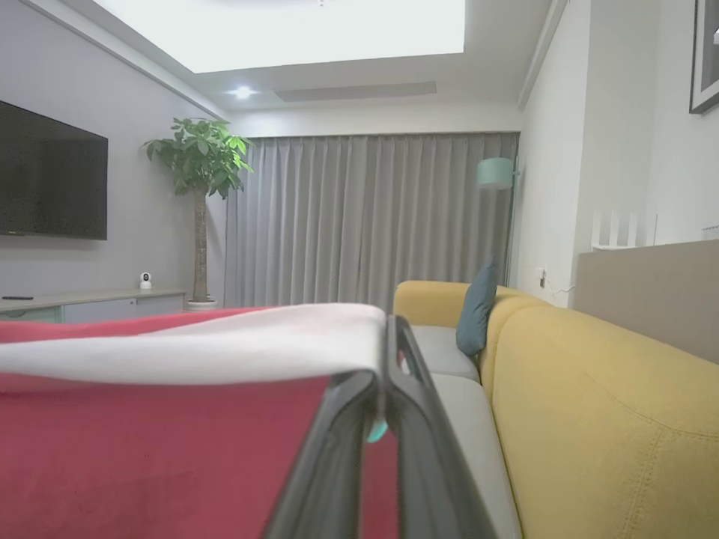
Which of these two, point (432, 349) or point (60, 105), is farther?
point (60, 105)

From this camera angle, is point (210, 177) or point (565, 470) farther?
point (210, 177)

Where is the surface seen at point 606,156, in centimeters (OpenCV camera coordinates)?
(105.1, -48.1, 154.3)

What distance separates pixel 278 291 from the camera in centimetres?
409.9

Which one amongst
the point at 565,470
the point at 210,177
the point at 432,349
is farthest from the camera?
the point at 210,177

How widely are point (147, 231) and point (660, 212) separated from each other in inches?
135.62

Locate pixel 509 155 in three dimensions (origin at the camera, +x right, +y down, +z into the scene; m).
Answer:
(1.444, -1.095, 3.561)

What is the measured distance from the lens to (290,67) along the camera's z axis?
330.1 cm

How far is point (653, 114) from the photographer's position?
149.8 cm

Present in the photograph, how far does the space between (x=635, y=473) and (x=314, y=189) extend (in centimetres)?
387.0

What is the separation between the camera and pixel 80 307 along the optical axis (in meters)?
2.242

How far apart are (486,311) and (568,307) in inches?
13.85

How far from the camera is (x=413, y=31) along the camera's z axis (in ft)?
8.542

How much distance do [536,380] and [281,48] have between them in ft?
9.936

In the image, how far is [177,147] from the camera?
324.3 centimetres

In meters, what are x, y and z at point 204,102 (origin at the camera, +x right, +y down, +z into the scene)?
(-1.559, -1.678, 3.903)

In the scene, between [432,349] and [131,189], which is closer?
[432,349]

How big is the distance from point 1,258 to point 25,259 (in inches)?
5.22

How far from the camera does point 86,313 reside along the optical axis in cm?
225.5

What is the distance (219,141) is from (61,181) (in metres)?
1.345

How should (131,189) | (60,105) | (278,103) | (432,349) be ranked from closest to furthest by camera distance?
1. (432,349)
2. (60,105)
3. (131,189)
4. (278,103)

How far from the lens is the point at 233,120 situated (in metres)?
4.240

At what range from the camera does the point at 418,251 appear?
3743 mm
